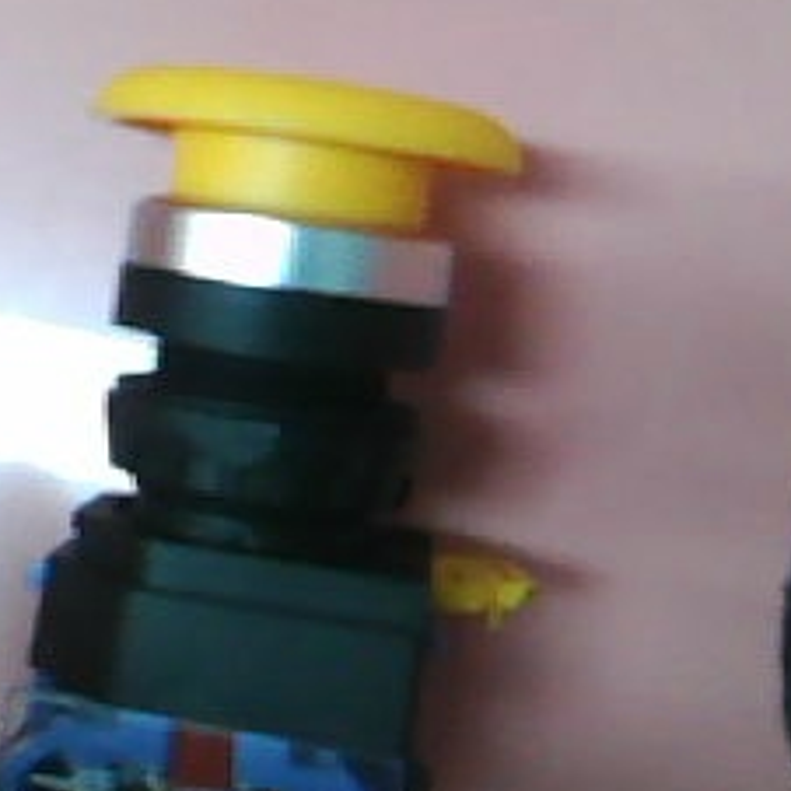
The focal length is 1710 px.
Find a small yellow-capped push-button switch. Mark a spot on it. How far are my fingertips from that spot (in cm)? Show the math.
Where the fingertips would meet: at (247, 628), depth ≈ 11.7 cm
Small yellow-capped push-button switch: at (313, 148), depth ≈ 13.6 cm
Ahead = object depth − fingertip depth = 13.6 − 11.7 = 1.9 cm
Right of the fingertips ≈ 0.5 cm
Down from the fingertips ≈ -3.3 cm
Distance = √(ahead² + right² + down²) = √(1.9² + 0.5² + (-3.3)²) = 3.8 cm
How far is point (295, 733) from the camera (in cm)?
12.9
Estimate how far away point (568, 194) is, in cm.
17.1
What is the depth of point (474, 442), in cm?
16.8
